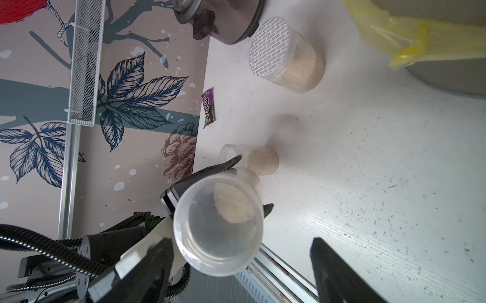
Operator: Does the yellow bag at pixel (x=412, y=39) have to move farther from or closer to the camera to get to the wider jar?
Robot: farther
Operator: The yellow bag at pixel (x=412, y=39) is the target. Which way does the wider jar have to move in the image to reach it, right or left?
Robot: right
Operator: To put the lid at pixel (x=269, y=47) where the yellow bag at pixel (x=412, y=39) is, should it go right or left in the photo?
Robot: right
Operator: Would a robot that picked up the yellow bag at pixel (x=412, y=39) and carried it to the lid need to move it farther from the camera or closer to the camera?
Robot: farther
